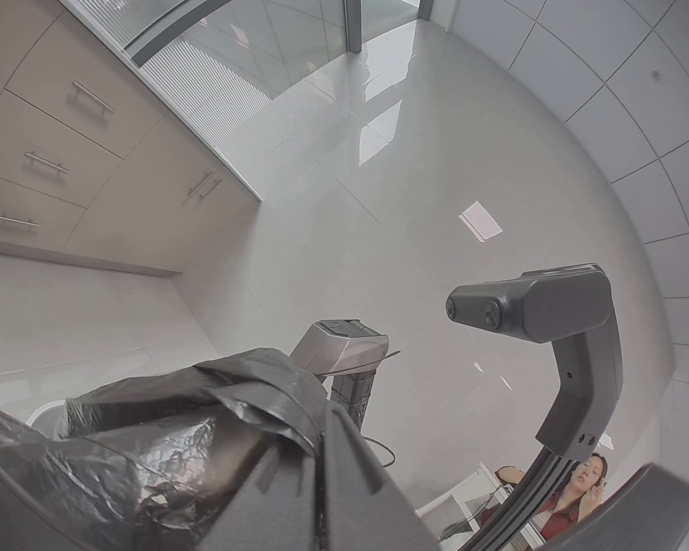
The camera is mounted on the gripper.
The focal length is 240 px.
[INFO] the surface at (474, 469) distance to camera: 1.16 m
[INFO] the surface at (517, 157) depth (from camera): 1.30 m
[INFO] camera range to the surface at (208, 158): 0.82 m
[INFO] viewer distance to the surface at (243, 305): 1.28 m
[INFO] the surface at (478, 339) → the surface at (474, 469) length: 0.86 m
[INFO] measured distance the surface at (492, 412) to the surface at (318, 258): 1.37 m
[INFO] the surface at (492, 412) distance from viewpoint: 1.19 m
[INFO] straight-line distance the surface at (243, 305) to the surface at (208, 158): 0.80 m
